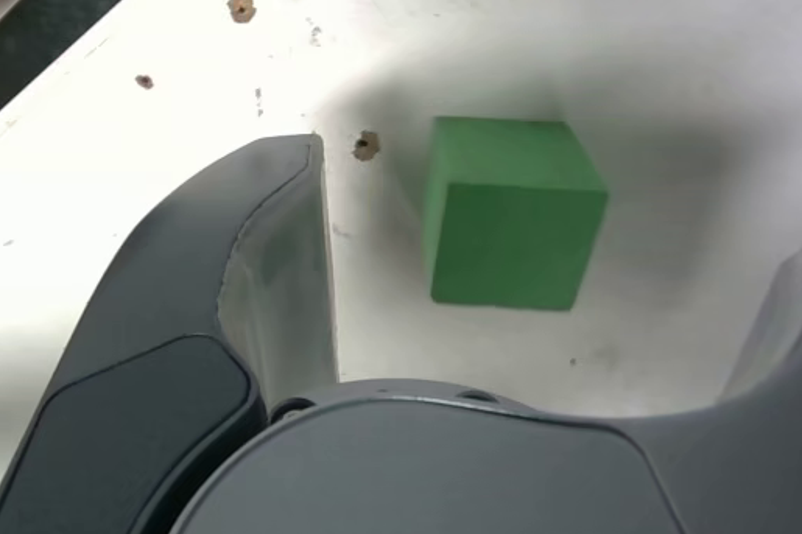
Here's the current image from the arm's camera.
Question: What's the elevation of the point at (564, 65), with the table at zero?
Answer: 0.0 cm

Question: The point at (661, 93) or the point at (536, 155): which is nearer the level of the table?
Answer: the point at (661, 93)

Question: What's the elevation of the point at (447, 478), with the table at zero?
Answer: 13.9 cm

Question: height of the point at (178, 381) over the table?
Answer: 12.5 cm

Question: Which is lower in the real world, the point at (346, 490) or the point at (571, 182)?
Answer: the point at (571, 182)

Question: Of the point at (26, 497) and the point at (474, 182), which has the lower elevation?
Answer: the point at (474, 182)

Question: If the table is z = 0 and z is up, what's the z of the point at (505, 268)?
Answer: 4.0 cm

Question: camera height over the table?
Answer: 17.3 cm

